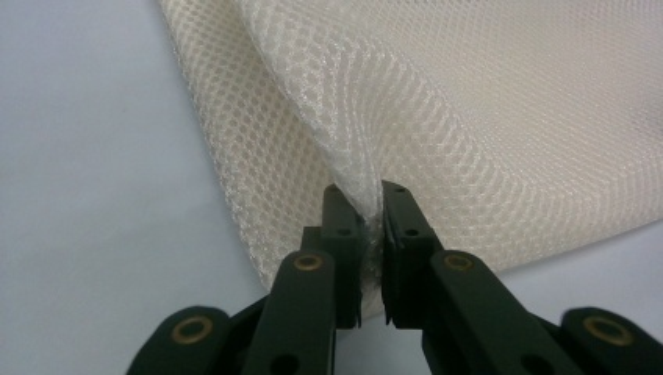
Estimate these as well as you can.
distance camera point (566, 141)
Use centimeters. 17.4 centimeters
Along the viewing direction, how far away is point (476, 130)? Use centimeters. 15.5 centimeters
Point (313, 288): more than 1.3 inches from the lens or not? Yes
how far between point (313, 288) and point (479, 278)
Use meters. 0.032 meters
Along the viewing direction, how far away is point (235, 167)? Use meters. 0.109 meters
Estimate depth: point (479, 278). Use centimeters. 6.5 centimeters
